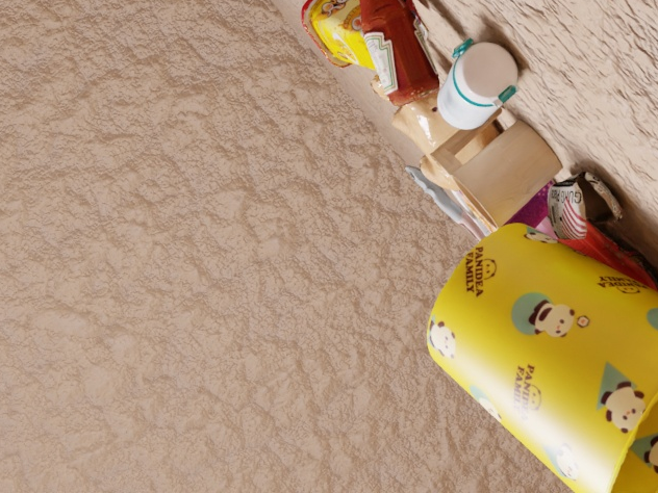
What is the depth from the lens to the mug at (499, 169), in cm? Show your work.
Edge pixels: (452, 198), (531, 127)
Physical span across the view ~ 12.4 cm
Span in the image = sqrt((531 - 452)**2 + (198 - 127)**2) = 106 px
Focal length ~ 960 px
Depth = focal length * physical span / span in the image = 960 * 12.4 / 106 = 112.3 cm
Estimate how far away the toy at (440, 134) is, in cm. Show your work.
Edge pixels: (427, 176), (497, 113)
Physical span across the view ~ 12.3 cm
Span in the image = sqrt((497 - 427)**2 + (176 - 113)**2) = 94 px
Depth = focal length * physical span / span in the image = 960 * 12.3 / 94 = 125.6 cm
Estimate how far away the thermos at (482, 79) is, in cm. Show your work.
Edge pixels: (469, 39), (469, 130)
Physical span across the view ~ 9.6 cm
Span in the image = 130 - 39 = 91 px
Depth = focal length * physical span / span in the image = 960 * 9.6 / 91 = 101.3 cm
